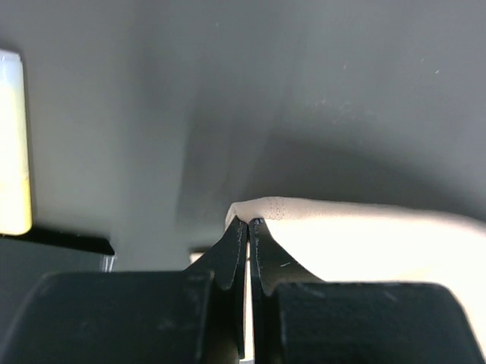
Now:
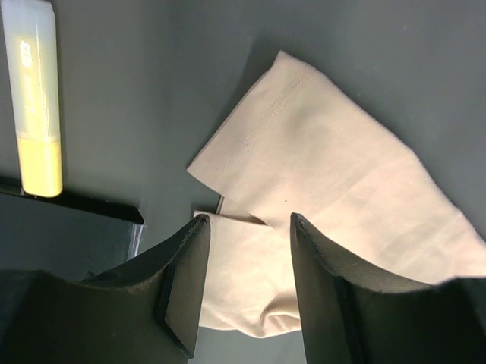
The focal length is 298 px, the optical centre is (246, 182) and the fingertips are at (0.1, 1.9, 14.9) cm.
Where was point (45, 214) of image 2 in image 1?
[11, 253]
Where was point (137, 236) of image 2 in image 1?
[109, 268]
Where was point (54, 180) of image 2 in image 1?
[23, 217]
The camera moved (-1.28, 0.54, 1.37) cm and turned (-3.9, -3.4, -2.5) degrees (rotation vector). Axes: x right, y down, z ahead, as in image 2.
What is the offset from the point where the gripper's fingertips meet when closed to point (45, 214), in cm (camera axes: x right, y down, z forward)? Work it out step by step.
In image 1: (11, 253)
Lens distortion: small
With the camera's turn undone = (11, 253) rotated by (3.9, 3.4, 2.5) degrees = (39, 220)
Disparity in x = 39 − 45 = -6 px, too small to triangulate
Estimated depth ≈ 20.8 cm
Right of the camera ≈ -14.2 cm
Down from the camera ≈ 2.3 cm
From the fingertips = (right, down, depth) − fingertips = (-14.2, 2.3, 20.8) − (0.1, 1.9, 14.9) = (-14.3, 0.4, 5.9) cm
Between the fingers? no
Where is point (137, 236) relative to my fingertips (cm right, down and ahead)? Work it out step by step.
In image 1: (109, 268)
Lens distortion: small
With the camera's turn undone = (109, 268) rotated by (3.9, 3.4, 2.5) degrees = (129, 239)
Disparity in x = 129 − 137 = -8 px, too small to triangulate
Estimated depth ≈ 22.0 cm
Right of the camera = (x − centre x) × depth / focal length = (137 − 246) × 22.0 / 298 = -8.0 cm
Down from the camera = (y − centre y) × depth / focal length = (236 − 182) × 22.0 / 298 = 4.0 cm
From the fingertips = (right, down, depth) − fingertips = (-8.0, 4.0, 22.0) − (0.1, 1.9, 14.9) = (-8.1, 2.1, 7.1) cm
Between the fingers? no
